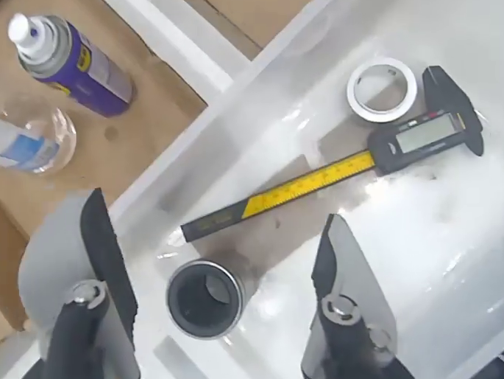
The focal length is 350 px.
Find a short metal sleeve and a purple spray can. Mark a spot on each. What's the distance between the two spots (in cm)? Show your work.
Short metal sleeve: at (207, 300), depth ~ 24.4 cm
Purple spray can: at (73, 66), depth ~ 23.5 cm
Gap across the image ~ 18.3 cm
Depth gap = 24.4 - 23.5 = 0.9 cm
Total distance = sqrt(gap across the image**2 + depth gap**2) = sqrt(18.3**2 + 0.9**2) = 18.3 cm
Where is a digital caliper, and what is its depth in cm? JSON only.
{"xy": [337, 169], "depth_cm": 26.6}
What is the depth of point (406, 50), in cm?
26.5
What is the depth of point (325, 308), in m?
0.093
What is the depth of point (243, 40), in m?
0.291
